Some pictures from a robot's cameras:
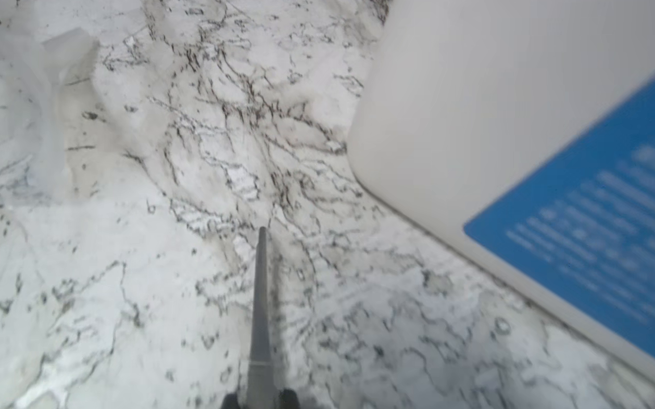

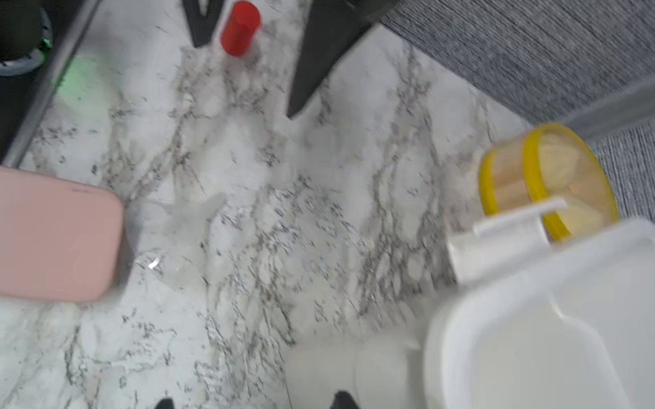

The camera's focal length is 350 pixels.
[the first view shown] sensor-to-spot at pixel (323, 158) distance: 6 inches
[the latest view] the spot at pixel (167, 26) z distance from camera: 12 inches
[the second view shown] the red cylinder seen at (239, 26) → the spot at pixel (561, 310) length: 13 inches
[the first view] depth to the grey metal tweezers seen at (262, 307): 4 inches
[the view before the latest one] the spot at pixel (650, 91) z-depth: 3 inches
